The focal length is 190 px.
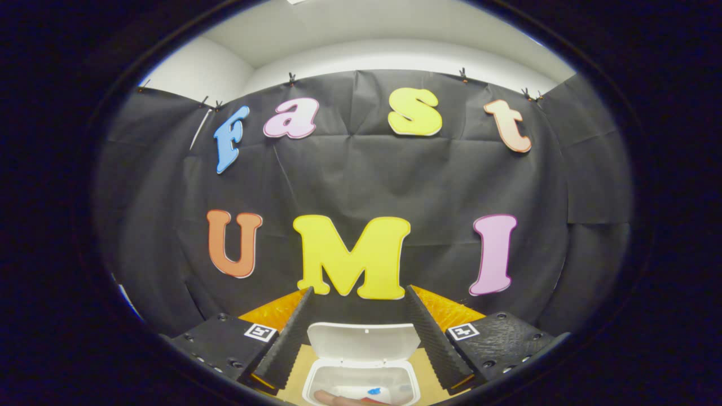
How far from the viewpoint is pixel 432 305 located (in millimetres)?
105

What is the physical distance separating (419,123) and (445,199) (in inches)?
11.92

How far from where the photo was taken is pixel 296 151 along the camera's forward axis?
0.567 m

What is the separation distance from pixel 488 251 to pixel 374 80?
831 mm

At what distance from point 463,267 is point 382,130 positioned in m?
0.562

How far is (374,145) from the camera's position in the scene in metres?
0.544

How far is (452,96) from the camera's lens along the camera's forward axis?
507mm

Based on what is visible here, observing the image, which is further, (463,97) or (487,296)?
(463,97)

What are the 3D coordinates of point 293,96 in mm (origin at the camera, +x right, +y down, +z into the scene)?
(-308, -563, 600)

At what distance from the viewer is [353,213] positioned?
0.531 metres

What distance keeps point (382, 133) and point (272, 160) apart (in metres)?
0.399

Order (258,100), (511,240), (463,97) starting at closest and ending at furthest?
(511,240), (463,97), (258,100)

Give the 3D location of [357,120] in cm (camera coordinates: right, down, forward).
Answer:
(-1.7, -34.8, 55.8)

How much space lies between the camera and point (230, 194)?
574mm

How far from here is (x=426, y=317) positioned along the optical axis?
0.290ft

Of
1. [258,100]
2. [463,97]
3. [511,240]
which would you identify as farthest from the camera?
[258,100]

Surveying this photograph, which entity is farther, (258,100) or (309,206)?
(258,100)

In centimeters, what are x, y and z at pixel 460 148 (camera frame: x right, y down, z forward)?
(32.1, -22.7, 50.0)

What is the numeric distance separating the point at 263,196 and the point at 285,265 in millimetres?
282

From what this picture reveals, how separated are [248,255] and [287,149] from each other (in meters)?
0.465

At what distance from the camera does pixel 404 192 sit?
0.523 metres

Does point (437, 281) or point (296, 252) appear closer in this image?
point (437, 281)

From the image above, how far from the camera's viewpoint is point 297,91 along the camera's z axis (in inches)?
23.69
